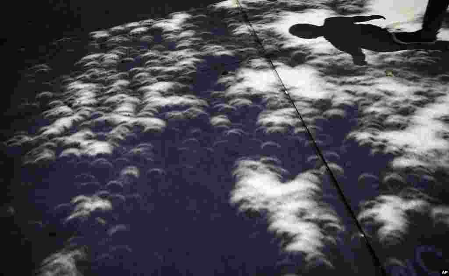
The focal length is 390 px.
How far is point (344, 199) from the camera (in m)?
1.630
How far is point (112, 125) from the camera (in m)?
2.057
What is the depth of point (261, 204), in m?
1.640
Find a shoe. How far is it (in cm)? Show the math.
Pixel: (415, 37)
Opposite edges: (392, 37), (436, 38)
Apparent span = sqrt((436 - 392)^2 + (38 - 37)^2) = 44 px
Physical span ≈ 27.0 cm
Distance from the camera = focal length * physical span / apparent span = 390 * 27.0 / 44 = 239.3 cm
